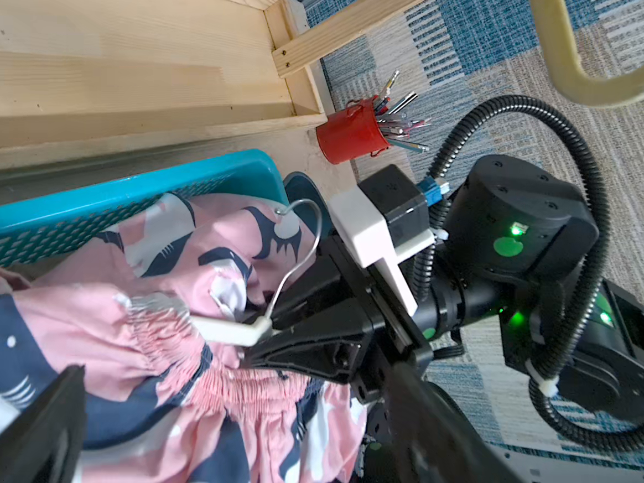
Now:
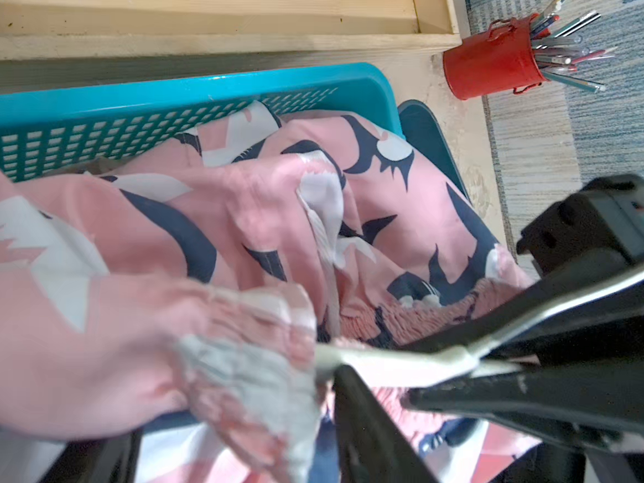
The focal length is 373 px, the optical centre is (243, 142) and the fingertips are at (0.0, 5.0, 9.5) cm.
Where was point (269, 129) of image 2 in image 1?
[181, 214]
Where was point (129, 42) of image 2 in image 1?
[44, 151]
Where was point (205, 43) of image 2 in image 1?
[116, 143]
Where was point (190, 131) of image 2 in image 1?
[112, 229]
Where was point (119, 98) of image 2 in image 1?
[44, 208]
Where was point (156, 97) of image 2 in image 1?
[78, 203]
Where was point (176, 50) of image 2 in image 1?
[89, 153]
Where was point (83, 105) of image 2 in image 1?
[11, 219]
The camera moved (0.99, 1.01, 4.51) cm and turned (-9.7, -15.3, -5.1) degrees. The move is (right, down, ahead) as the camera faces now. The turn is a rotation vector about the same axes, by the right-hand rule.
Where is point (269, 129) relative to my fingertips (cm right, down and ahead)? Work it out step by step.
Same point in image 1: (181, 214)
Lens distortion: small, but non-square pixels can throw off triangulation
Depth by eye ≈ 23.5 cm
Right of the camera = (x - centre x) · depth / focal length = (269 - 243) · 23.5 / 373 = 1.6 cm
Down from the camera = (y - centre y) · depth / focal length = (129 - 142) · 23.5 / 373 = -0.8 cm
From the fingertips = (right, down, depth) - fingertips = (1.6, -0.8, 23.5) - (0.0, 5.0, 9.5) = (1.6, -5.8, 14.0) cm
Between the fingers? no
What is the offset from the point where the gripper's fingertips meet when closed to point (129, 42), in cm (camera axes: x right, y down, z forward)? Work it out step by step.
Same point in image 1: (44, 151)
Lens distortion: small, but non-square pixels can throw off triangulation
Depth by eye ≈ 23.9 cm
Right of the camera ≈ -7.3 cm
Down from the camera ≈ -6.0 cm
From the fingertips = (right, down, depth) - fingertips = (-7.3, -6.0, 23.9) - (0.0, 5.0, 9.5) = (-7.3, -11.0, 14.4) cm
Between the fingers? no
